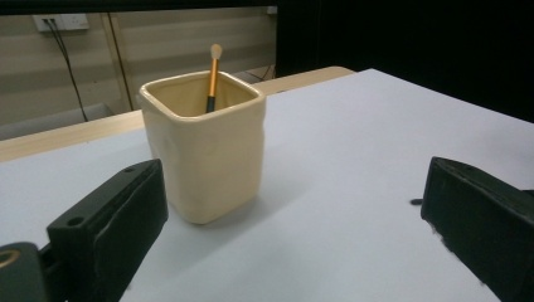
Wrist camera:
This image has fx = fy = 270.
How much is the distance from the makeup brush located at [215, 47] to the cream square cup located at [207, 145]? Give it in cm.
10.8 cm
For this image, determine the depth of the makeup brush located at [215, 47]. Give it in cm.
25.0 cm
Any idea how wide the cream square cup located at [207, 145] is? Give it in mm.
92 mm
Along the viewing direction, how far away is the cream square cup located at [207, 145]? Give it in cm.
19.3 cm
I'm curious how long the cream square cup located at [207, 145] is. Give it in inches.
5.1 in
